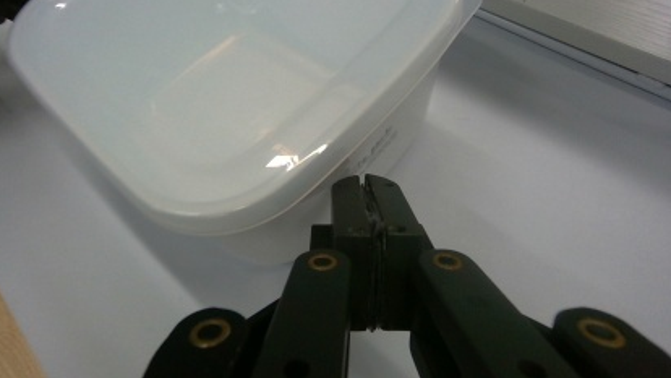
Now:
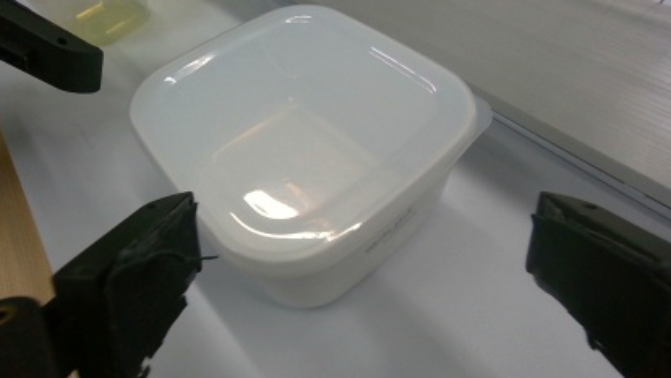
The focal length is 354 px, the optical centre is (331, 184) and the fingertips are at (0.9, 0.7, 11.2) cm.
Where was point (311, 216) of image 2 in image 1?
[263, 148]
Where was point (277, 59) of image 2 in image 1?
out of view
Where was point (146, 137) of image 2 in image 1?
[37, 81]
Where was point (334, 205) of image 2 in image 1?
[288, 132]
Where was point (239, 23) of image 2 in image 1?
out of view
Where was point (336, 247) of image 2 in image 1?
[300, 177]
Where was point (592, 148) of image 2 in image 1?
[601, 35]
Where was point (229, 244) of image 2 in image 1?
[163, 205]
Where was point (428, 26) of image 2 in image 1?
out of view
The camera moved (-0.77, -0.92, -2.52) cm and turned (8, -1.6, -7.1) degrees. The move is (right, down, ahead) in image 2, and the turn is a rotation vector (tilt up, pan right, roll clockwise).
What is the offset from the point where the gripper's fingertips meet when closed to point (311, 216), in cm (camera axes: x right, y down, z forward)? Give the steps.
Match in image 1: (263, 148)
Lens distortion: small
Without the rotation = (263, 148) rotated by (-8, 1.6, 7.1) degrees = (275, 190)
Shift in x = 275 - 311 = -36 px
Pixels from centre = 275 - 331 = -56 px
Depth = (focal length × move right - pixels from centre × move ahead) / shift = (354 × (-0.77) - (-56) × (-2.52)) / (-36) = (-272.58 - 141.12) / (-36) = -413.7 / (-36) = 11.5 cm
Right of the camera = (x - centre x) × depth / focal length = (311 - 331) × 11.5 / 354 = -0.6 cm
Down from the camera = (y - centre y) × depth / focal length = (216 - 184) × 11.5 / 354 = 1.0 cm
Offset = (right, down, depth) - fingertips = (-0.6, 1.0, 11.5) - (0.9, 0.7, 11.2) = (-1.5, 0.3, 0.3) cm
Between the fingers? yes
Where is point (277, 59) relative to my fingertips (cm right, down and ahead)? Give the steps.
Match in image 1: out of view, so can't triangulate
Depth ≈ 15.9 cm
Right of the camera = (x - centre x) × depth / focal length = (277 - 331) × 15.9 / 354 = -2.4 cm
Down from the camera = (y - centre y) × depth / focal length = (59 - 184) × 15.9 / 354 = -5.6 cm
Offset = (right, down, depth) - fingertips = (-2.4, -5.6, 15.9) - (0.9, 0.7, 11.2) = (-3.3, -6.3, 4.7) cm
Between the fingers? no
